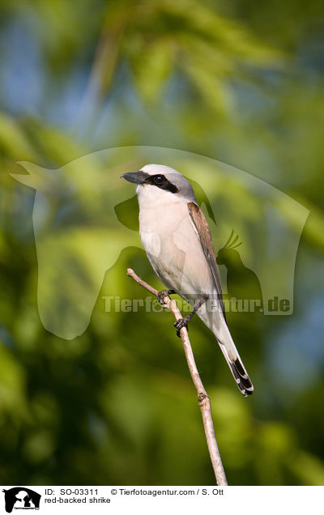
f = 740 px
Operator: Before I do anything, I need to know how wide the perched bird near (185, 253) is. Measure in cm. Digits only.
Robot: 4.7
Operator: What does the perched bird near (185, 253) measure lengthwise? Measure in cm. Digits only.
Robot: 18.1
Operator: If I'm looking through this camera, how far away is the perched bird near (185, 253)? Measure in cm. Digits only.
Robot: 54.0
